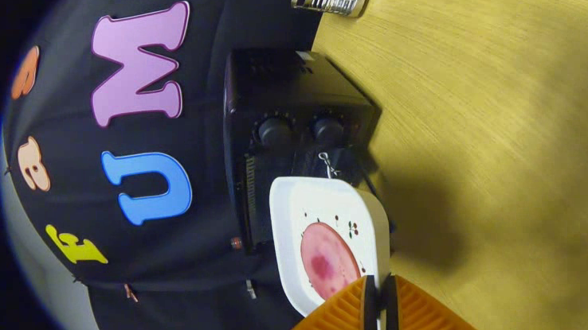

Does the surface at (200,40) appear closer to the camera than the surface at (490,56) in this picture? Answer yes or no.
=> No.
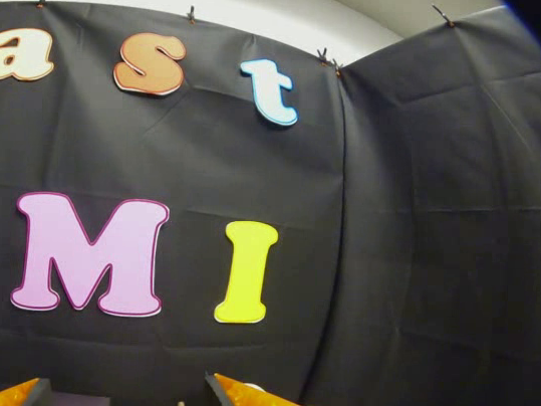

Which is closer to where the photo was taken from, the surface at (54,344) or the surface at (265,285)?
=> The surface at (54,344).
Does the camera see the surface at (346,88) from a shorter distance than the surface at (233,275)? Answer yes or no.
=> No.
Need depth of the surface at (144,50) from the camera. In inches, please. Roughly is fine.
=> Roughly 31 inches.
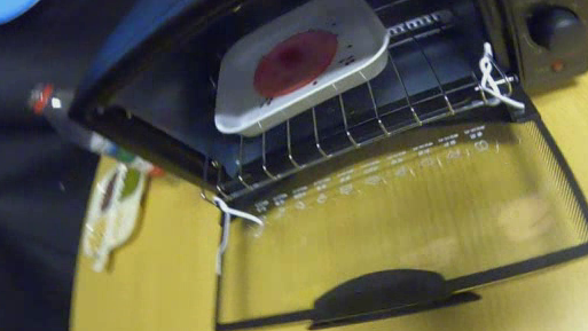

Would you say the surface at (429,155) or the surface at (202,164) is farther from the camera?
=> The surface at (202,164).
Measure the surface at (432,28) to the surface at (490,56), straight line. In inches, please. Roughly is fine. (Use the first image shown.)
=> Roughly 3 inches.
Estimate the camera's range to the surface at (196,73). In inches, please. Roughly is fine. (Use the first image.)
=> Roughly 26 inches.
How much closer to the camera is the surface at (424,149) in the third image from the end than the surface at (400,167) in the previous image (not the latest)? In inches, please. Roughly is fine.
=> 33 inches.
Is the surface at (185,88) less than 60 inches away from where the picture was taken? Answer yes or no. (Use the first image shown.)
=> Yes.
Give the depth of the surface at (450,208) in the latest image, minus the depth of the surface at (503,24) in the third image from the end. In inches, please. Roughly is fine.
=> 5 inches.
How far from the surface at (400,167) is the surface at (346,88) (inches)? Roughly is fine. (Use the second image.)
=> Roughly 17 inches.
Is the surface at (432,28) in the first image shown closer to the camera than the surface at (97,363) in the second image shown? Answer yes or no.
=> Yes.
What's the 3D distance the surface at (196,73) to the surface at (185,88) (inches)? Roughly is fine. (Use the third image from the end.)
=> Roughly 2 inches.
